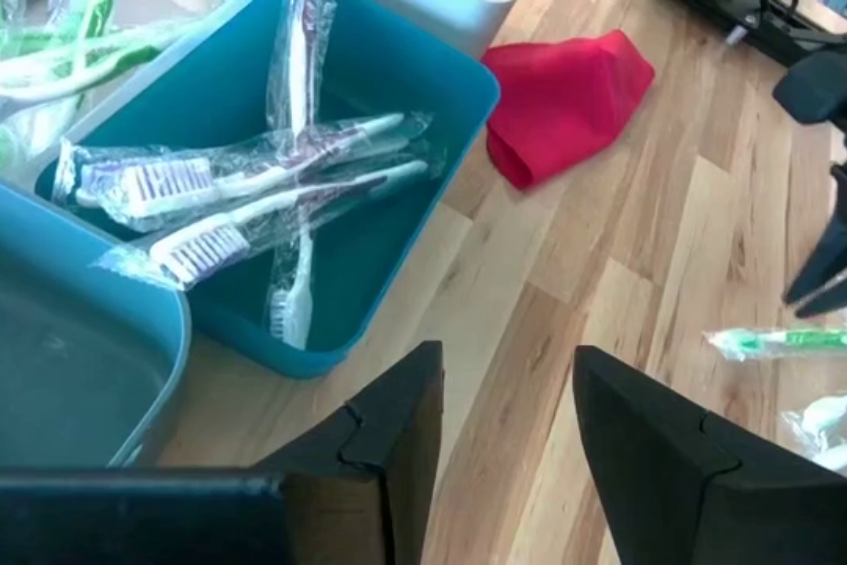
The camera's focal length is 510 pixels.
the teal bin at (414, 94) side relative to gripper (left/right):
Left
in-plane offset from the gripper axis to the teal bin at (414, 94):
Left by 4.0 cm, up by 6.0 cm
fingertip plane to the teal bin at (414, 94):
22.2 cm
